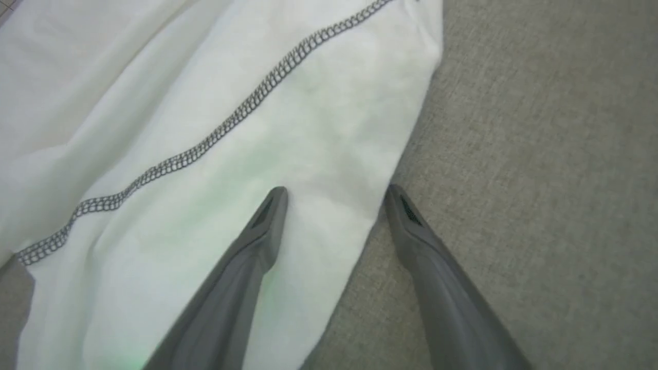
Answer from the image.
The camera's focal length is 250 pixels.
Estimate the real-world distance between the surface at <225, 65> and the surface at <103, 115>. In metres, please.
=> It's about 0.078 m.
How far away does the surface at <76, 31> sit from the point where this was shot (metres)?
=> Its depth is about 0.175 m.
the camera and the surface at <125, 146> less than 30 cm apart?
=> yes
